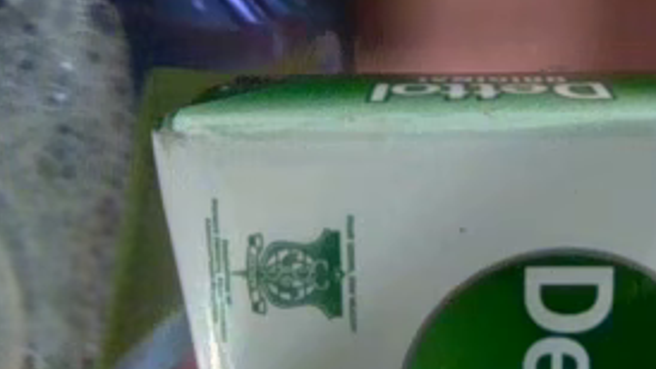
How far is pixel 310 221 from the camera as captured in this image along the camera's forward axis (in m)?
0.07

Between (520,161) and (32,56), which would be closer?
(520,161)

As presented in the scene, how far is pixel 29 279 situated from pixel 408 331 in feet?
0.14

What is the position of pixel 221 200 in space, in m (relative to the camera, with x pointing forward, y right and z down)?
(0.067, -0.008, 0.001)

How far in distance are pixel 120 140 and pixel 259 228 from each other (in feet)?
0.10

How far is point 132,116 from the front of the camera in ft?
0.30

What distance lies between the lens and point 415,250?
6.5 centimetres

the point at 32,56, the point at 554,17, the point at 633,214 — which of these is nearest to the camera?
the point at 633,214

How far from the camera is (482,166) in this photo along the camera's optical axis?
0.06 m

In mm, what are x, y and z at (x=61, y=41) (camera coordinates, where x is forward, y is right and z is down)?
(89, -28, -15)

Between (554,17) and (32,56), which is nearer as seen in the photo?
(32,56)

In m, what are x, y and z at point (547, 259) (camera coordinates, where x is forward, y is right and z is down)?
(0.063, 0.018, 0.006)

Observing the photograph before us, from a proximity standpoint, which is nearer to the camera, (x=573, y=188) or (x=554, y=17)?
(x=573, y=188)

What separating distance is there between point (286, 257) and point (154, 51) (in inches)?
1.65

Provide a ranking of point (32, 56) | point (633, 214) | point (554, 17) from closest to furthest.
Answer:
1. point (633, 214)
2. point (32, 56)
3. point (554, 17)

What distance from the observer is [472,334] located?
6.5 centimetres

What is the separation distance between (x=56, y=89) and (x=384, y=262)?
0.04 m

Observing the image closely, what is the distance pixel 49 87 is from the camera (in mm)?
88

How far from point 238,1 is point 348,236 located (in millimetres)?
70

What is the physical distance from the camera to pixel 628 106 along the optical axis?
0.06m

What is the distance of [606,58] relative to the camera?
16.2 cm

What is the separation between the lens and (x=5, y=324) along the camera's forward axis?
0.09 m

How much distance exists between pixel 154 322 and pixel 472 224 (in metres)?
0.06
